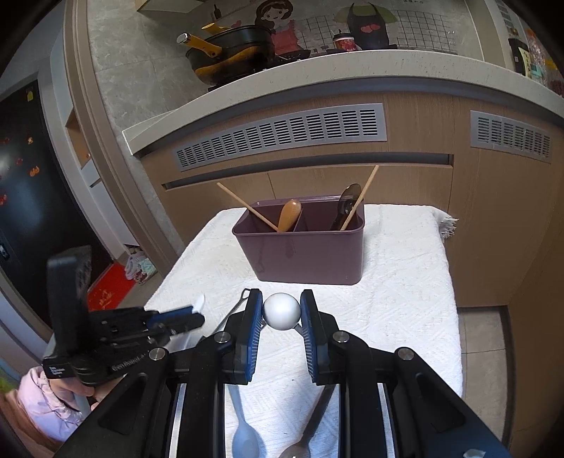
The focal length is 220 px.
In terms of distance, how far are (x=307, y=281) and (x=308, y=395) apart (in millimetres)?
175

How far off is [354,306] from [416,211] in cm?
27.0

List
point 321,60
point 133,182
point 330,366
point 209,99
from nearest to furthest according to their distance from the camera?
point 330,366 → point 321,60 → point 209,99 → point 133,182

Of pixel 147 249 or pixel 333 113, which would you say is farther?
pixel 147 249

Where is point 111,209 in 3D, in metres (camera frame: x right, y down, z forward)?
(-1.450, -0.256, 1.430)

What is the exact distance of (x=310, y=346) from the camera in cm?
7.7

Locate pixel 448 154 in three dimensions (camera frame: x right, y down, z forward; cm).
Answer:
(34.7, -17.6, 32.5)

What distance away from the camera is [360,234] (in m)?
0.26

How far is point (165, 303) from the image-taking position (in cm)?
37.9

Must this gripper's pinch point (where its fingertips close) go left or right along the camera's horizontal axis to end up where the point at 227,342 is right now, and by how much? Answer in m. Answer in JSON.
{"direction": "left", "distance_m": 0.022}

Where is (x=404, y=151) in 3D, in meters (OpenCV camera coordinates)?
(0.250, -0.178, 0.363)

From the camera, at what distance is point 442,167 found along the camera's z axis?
1.120 ft

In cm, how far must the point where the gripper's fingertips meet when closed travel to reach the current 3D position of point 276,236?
16.3

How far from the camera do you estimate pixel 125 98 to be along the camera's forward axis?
0.52 m

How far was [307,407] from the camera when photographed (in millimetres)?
189

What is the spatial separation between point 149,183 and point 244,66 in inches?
21.32

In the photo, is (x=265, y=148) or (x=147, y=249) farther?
(x=147, y=249)

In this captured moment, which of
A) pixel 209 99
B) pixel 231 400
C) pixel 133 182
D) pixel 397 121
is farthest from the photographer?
pixel 133 182

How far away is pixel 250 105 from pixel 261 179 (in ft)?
0.63

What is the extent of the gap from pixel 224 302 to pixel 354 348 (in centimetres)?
31.5

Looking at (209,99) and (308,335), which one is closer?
(308,335)

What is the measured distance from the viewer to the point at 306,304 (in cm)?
10.7

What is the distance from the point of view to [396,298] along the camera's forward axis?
26.8 centimetres

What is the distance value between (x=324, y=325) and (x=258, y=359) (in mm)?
212

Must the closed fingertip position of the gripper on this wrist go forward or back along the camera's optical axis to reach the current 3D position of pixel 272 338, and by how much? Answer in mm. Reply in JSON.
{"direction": "forward", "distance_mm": 146}

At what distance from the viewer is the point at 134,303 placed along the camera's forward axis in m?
1.18

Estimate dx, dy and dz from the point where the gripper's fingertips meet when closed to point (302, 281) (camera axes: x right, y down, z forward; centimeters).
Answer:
(3.4, 3.0, 20.7)
